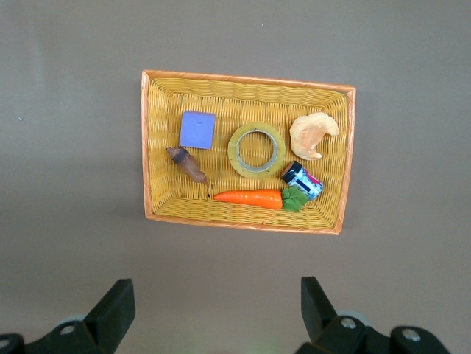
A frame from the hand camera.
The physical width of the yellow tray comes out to 39.6 cm.
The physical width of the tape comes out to 11.6 cm.
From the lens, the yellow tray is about 57.5 cm away.
